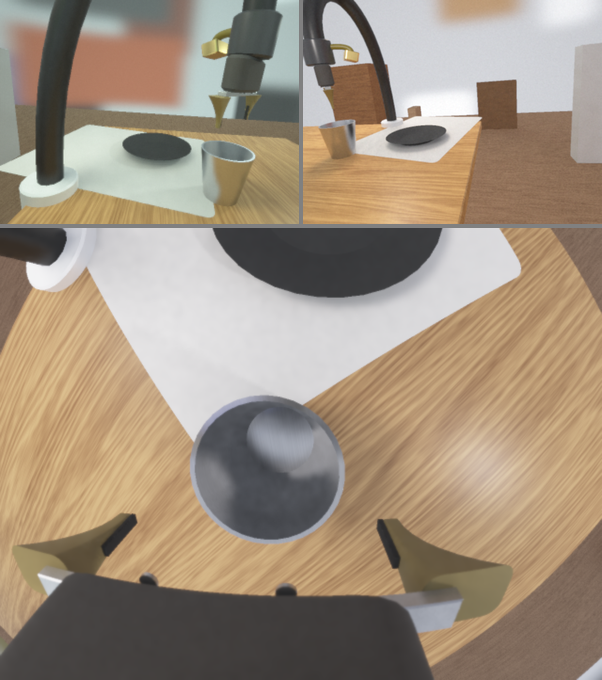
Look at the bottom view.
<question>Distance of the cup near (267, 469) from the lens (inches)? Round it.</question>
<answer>10 inches</answer>
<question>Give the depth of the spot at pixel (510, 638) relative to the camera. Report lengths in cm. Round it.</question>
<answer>153 centimetres</answer>
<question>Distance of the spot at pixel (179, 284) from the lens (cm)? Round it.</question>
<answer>22 centimetres</answer>
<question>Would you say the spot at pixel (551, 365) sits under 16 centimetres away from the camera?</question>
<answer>No</answer>
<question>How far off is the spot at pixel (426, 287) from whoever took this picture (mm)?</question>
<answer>211 millimetres</answer>
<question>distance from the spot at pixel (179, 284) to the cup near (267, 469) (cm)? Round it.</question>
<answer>17 centimetres</answer>
